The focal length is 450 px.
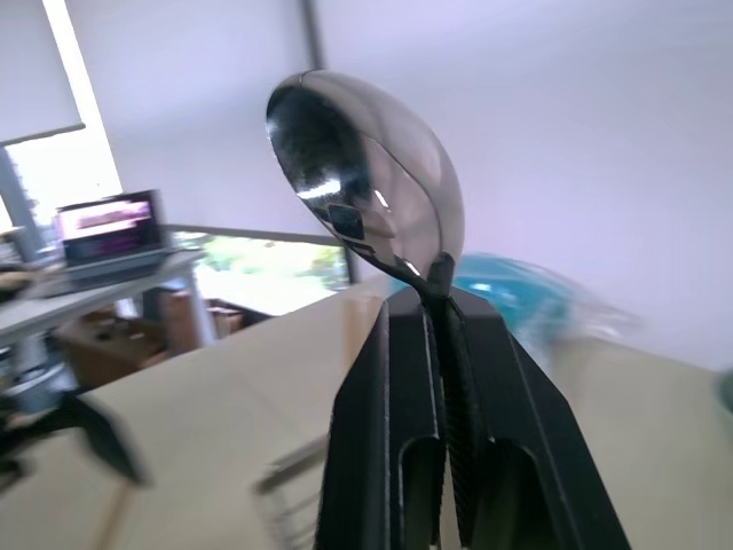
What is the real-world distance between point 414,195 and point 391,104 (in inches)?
1.04

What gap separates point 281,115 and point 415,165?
0.119ft

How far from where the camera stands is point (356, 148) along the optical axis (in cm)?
9.5

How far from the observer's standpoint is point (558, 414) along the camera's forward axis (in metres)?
0.064

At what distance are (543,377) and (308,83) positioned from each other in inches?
3.17

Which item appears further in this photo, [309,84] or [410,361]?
[309,84]

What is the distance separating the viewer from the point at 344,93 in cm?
10.2

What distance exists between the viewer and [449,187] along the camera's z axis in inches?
3.87

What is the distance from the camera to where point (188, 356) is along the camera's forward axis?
76.6 centimetres

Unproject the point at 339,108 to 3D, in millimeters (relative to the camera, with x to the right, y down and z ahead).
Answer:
(-5, -36, 98)

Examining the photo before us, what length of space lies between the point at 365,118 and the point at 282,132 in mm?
22

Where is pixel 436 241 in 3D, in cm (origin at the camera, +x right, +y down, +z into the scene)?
(1.5, -0.7, 9.1)

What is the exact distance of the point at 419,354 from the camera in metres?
0.071

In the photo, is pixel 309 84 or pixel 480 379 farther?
pixel 309 84

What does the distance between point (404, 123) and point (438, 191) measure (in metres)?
0.019

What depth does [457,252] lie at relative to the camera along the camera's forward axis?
0.095 metres

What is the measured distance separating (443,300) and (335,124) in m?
0.045

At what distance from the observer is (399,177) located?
93mm

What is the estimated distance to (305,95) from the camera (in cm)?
10.3

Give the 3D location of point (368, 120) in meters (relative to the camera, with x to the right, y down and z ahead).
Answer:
(0.002, -0.033, 0.097)
